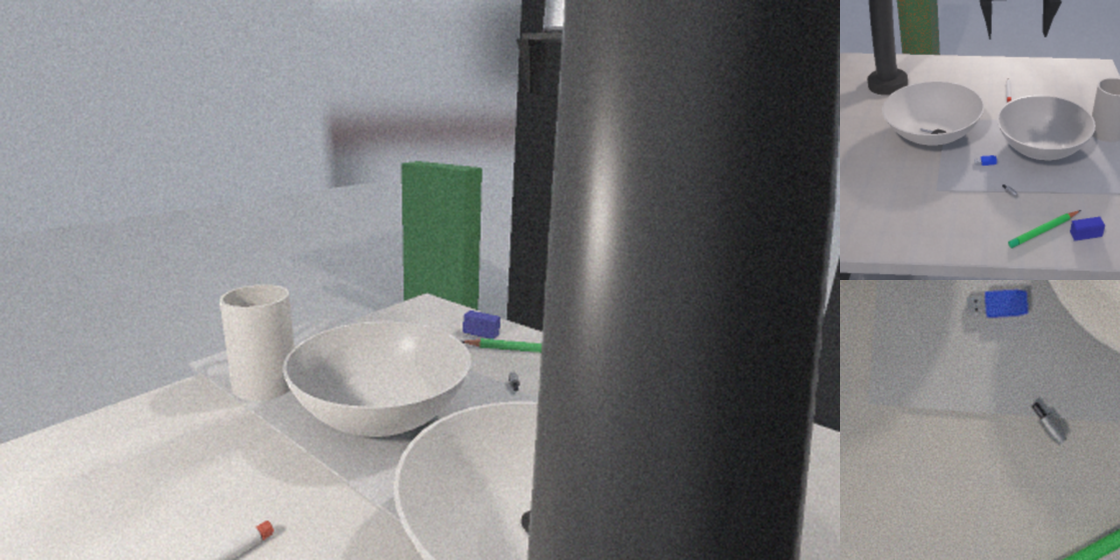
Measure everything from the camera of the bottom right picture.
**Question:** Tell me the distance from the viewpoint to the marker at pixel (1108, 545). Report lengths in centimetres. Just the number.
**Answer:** 43.0

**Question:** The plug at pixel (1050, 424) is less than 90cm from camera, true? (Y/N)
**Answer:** Y

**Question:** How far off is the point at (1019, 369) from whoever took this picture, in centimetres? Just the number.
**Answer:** 43.5

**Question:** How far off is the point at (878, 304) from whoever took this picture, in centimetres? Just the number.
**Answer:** 43.9

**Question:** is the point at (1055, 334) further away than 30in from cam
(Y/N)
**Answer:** N

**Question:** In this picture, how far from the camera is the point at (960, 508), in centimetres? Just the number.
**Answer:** 44.7

